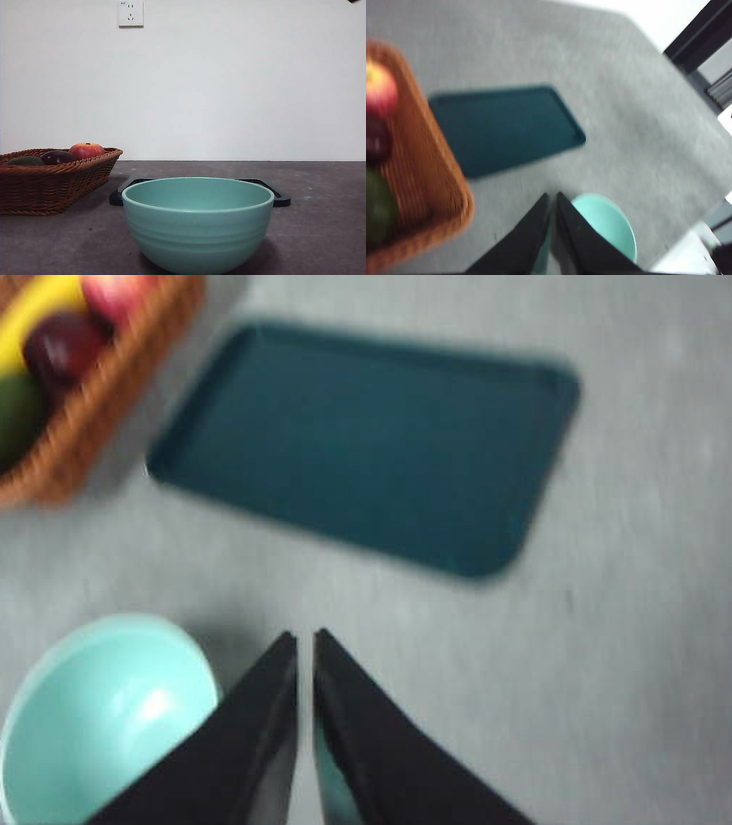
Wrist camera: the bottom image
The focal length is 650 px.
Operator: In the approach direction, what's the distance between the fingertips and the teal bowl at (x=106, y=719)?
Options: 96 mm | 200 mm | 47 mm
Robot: 200 mm
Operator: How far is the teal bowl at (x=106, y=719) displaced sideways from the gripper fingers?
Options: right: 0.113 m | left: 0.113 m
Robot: left: 0.113 m
